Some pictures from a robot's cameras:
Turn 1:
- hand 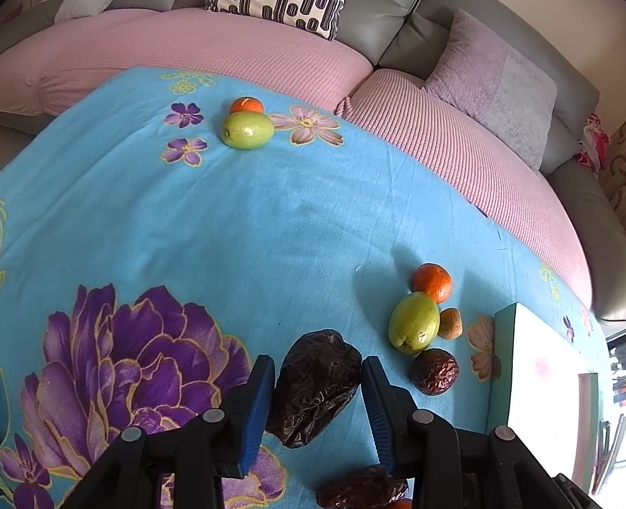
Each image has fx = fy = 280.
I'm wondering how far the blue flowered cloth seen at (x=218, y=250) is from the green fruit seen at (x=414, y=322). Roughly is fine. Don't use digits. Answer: fourteen centimetres
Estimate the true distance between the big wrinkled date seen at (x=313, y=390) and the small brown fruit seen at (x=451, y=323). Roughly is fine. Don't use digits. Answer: fifteen centimetres
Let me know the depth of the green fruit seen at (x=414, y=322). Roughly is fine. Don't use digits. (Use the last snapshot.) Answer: eighteen centimetres
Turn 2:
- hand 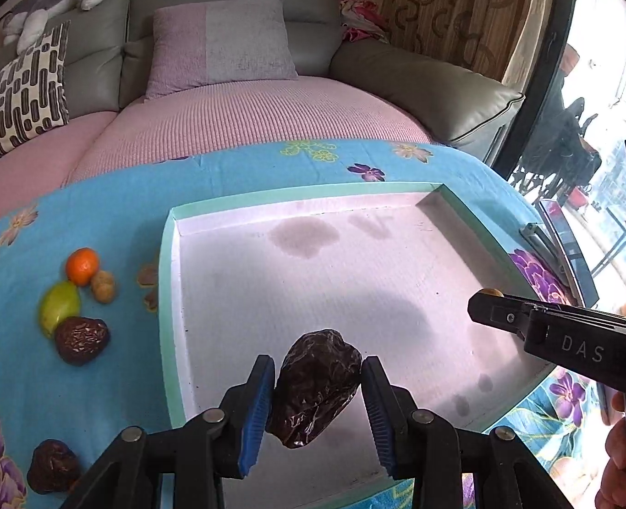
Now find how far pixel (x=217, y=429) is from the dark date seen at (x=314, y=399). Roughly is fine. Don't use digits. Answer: five centimetres
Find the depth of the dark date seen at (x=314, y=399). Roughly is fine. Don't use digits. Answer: ten centimetres
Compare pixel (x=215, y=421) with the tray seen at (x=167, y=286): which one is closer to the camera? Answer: pixel (x=215, y=421)
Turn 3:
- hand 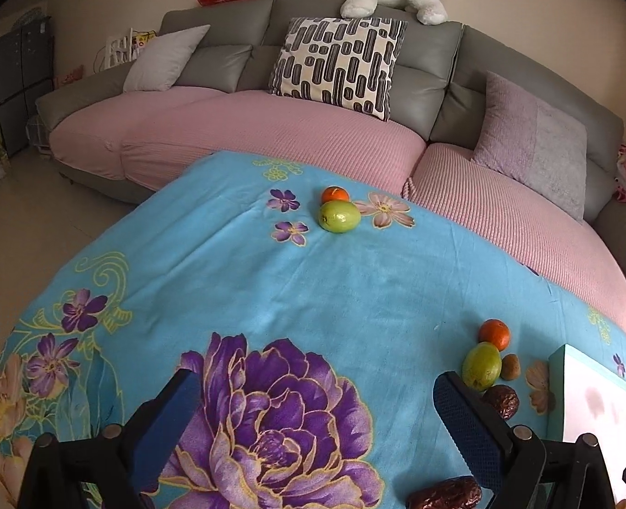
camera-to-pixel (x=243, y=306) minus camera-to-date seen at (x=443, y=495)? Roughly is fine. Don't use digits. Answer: eleven centimetres
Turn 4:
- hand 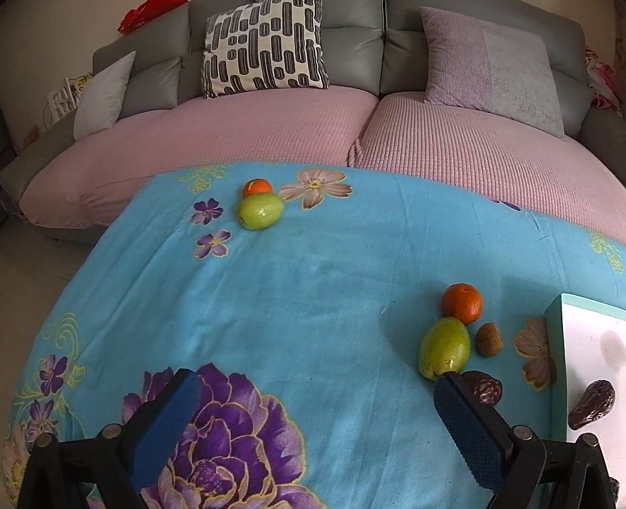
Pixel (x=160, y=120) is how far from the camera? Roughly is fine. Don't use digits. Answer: sixty-nine centimetres
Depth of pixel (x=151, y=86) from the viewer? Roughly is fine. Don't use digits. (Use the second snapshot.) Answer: fifty-four centimetres
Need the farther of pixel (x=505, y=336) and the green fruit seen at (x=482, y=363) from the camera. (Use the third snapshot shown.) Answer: pixel (x=505, y=336)
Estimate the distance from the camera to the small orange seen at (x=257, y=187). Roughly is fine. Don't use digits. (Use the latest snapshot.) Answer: thirty-one centimetres
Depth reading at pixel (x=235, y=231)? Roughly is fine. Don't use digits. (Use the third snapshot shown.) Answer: thirty centimetres
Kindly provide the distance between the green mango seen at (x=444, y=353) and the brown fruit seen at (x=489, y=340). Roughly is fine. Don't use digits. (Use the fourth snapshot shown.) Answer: five centimetres
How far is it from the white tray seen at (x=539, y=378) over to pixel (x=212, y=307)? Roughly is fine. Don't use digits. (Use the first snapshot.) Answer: thirty-five centimetres
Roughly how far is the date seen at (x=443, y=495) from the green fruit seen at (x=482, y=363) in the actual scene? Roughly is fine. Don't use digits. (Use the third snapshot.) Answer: twelve centimetres
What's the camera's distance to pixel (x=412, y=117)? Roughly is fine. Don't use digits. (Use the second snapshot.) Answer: fifty-eight centimetres
